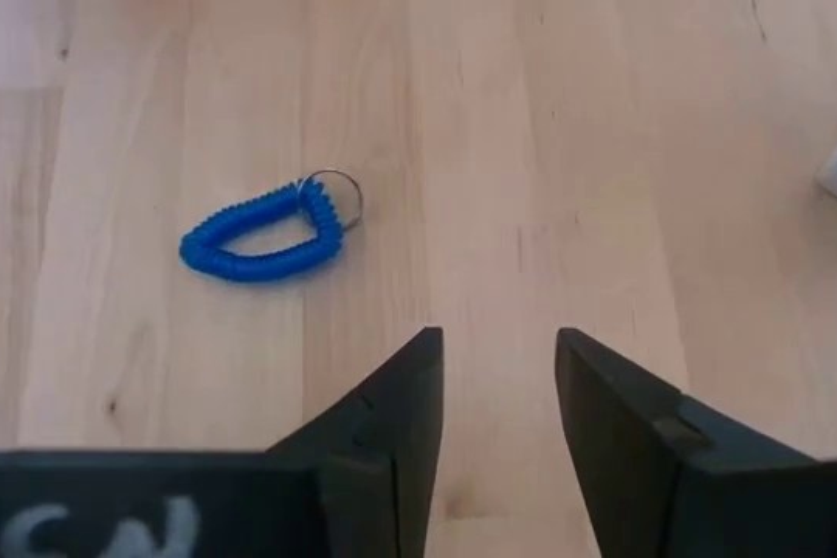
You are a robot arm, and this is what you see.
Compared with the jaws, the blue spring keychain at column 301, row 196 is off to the left.
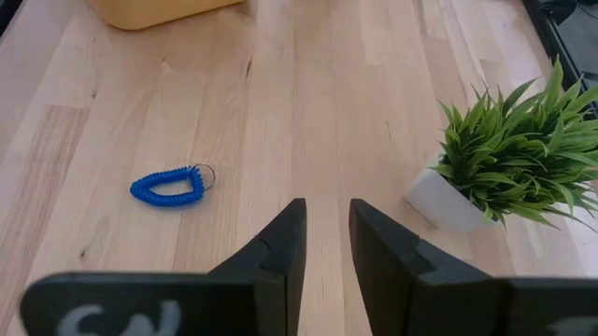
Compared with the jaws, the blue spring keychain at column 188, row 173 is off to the left.
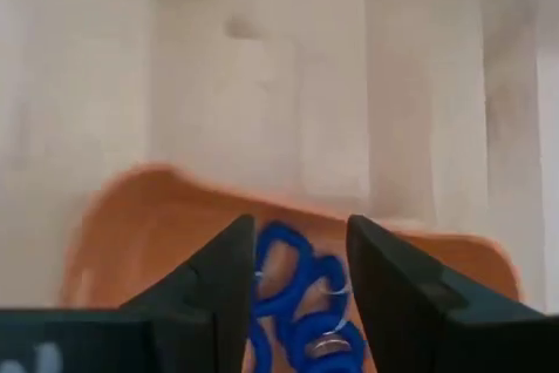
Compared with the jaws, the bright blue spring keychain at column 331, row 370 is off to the right.
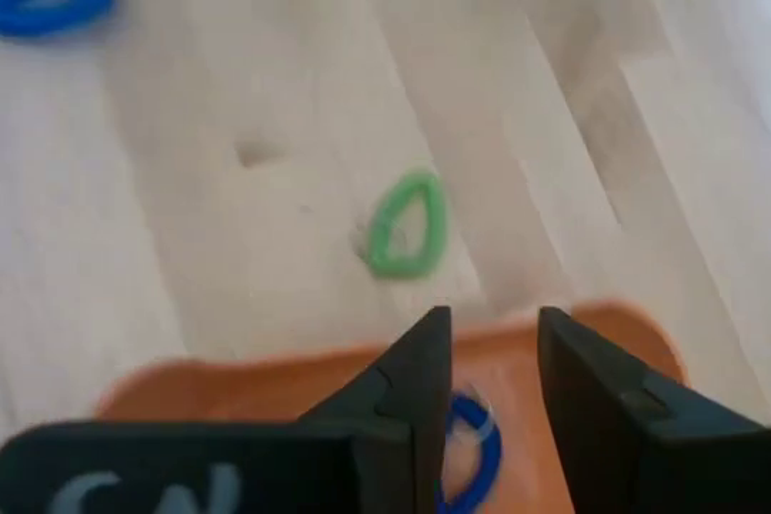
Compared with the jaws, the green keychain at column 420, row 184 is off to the left.
